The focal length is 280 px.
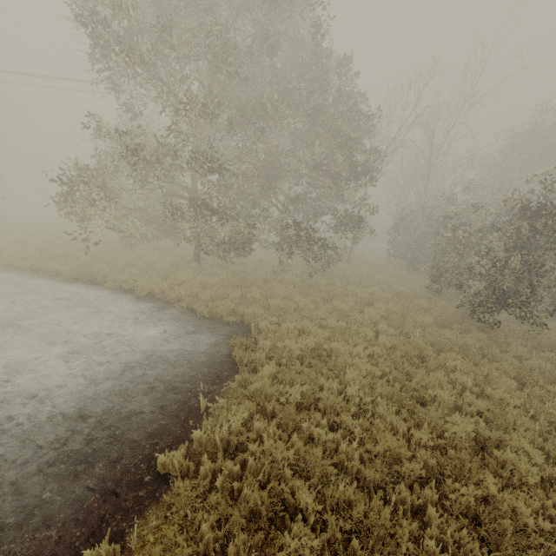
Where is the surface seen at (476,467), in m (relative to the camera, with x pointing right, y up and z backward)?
(3.13, -2.99, -4.38)

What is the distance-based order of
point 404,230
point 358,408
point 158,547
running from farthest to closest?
1. point 404,230
2. point 358,408
3. point 158,547

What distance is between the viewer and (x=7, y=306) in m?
9.38

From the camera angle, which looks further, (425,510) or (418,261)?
(418,261)

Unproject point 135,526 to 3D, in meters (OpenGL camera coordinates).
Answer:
(-1.62, -2.84, -3.17)

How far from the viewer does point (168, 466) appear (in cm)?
405

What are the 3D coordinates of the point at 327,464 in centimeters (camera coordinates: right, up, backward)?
(74, -275, -410)

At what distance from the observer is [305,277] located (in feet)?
50.3

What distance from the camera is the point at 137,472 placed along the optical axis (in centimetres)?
405

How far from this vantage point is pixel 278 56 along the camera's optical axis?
11.2 metres

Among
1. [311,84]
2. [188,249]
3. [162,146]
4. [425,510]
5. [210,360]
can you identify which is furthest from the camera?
[188,249]

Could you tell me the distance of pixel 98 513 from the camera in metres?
3.47

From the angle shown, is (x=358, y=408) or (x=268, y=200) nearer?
(x=358, y=408)

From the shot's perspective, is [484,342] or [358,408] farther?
[484,342]

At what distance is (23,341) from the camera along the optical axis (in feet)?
24.1

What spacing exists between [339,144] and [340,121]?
974 millimetres

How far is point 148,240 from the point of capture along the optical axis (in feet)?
61.6

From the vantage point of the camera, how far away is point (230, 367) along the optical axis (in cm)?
694

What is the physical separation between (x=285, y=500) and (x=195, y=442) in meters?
1.61

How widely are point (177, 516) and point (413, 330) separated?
30.5ft

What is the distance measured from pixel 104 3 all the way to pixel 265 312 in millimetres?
10346

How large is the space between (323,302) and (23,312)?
35.6 feet
